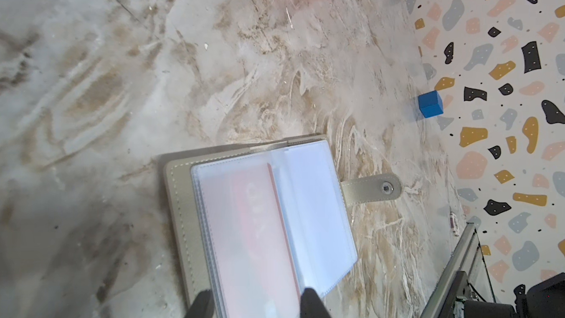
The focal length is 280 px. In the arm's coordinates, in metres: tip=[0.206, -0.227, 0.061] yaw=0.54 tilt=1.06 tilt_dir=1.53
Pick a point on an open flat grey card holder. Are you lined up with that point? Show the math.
Open flat grey card holder: pixel (181, 215)
Going straight down, the gripper lands at: (173, 298)
Offset right in the picture ≈ -0.002 m
Offset up in the picture ≈ 0.034 m
Picture right, in the arm's axes = (cos(yaw), sin(yaw)) = (cos(0.54), sin(0.54)) = (0.858, 0.514)
Picture up, in the arm's axes = (-sin(yaw), cos(yaw)) = (-0.514, 0.858)
Move = offset right × picture right + offset up × picture up = -0.002 × (0.858, 0.514) + 0.034 × (-0.514, 0.858) = (-0.019, 0.028) m
Target = tip + move = (0.206, -0.227) + (-0.019, 0.028) = (0.187, -0.199) m
Distance to move = √((-0.019)² + 0.028²) = 0.034 m
Lined up (within 0.02 m)? 0.034 ≥ 0.02, so no
